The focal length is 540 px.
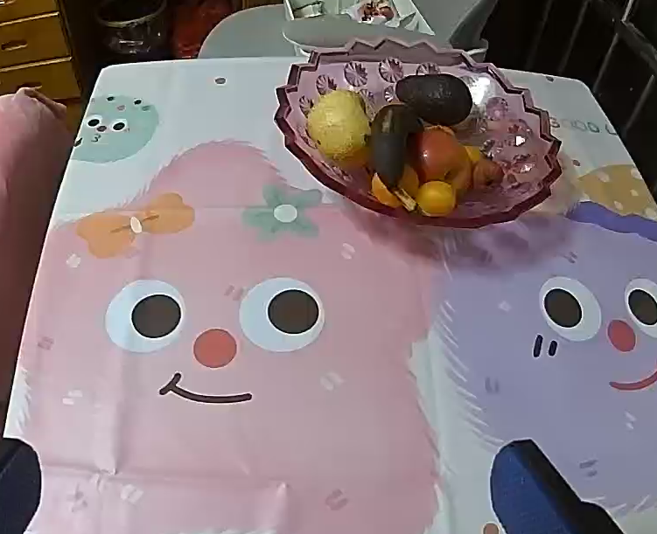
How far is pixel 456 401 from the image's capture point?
40.4cm

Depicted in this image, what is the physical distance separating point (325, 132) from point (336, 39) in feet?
0.797

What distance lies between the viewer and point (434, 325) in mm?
442

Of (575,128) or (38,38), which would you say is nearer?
(575,128)

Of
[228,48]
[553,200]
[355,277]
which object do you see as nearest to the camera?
[355,277]

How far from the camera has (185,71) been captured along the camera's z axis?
622mm

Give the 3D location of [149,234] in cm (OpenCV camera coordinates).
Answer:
(-16.2, -3.0, 47.1)

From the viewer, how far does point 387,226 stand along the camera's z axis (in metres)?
0.498

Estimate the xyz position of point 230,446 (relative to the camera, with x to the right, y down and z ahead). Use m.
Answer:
(-0.069, 0.129, 0.369)

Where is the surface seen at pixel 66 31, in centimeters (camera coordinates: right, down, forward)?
(-70.9, -67.4, 127.3)

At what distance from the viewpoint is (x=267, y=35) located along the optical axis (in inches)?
40.44

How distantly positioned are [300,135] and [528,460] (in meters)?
0.422

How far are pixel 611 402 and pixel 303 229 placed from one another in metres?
0.318

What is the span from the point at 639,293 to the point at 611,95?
477 mm

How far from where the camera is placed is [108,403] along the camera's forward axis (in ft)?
1.235

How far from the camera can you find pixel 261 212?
0.495 meters

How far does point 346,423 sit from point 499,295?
182 mm

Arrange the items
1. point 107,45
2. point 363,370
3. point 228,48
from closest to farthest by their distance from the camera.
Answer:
point 363,370 → point 228,48 → point 107,45

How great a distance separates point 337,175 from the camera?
48.8 centimetres

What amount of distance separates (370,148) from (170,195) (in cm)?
19.9

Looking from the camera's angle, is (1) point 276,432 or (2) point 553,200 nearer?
(1) point 276,432

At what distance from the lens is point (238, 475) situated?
1.169 feet

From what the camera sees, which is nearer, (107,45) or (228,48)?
(228,48)
